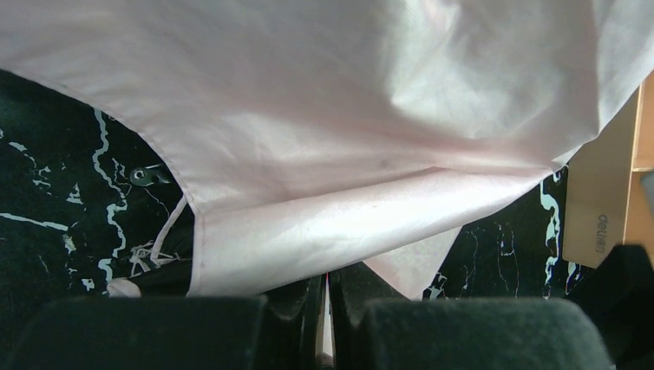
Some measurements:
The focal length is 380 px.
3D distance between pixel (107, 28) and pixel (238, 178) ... 54 mm
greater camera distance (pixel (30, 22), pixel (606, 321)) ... Pixel (606, 321)
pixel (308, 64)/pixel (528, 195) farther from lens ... Pixel (528, 195)
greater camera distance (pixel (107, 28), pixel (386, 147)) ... Pixel (386, 147)
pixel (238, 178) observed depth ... 119 mm
